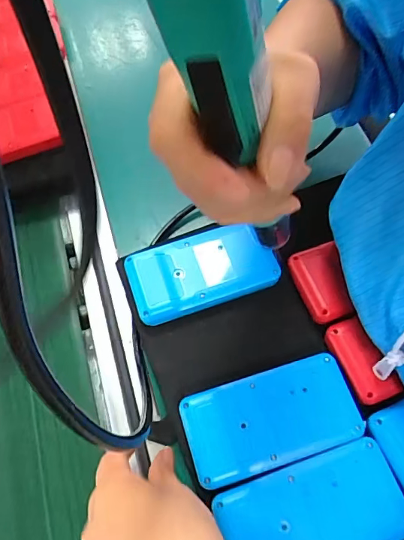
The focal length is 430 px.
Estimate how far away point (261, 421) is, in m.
0.300
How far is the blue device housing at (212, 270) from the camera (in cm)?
36.1
